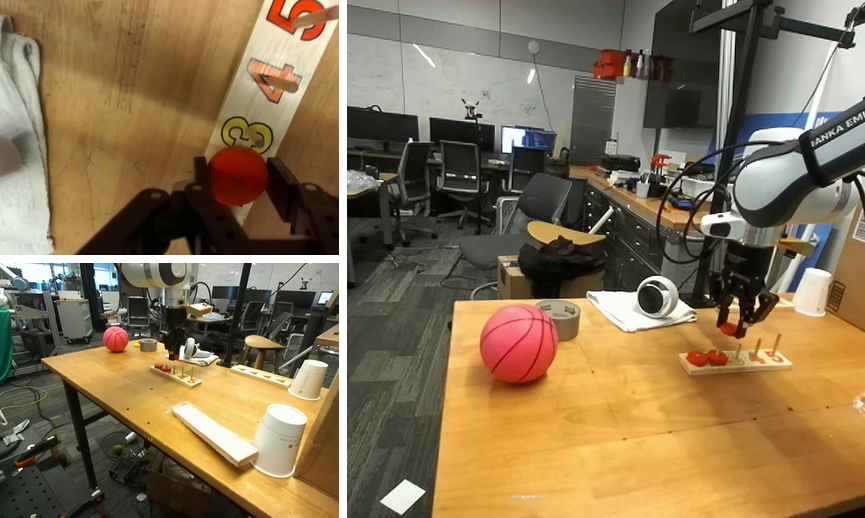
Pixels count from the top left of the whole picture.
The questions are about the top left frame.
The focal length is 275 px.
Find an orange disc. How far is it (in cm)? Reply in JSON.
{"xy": [238, 175], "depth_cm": 15.9}
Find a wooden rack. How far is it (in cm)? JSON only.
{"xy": [246, 107], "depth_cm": 21.5}
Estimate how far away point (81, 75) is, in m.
0.213
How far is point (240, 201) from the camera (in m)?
0.164
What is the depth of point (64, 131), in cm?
22.7
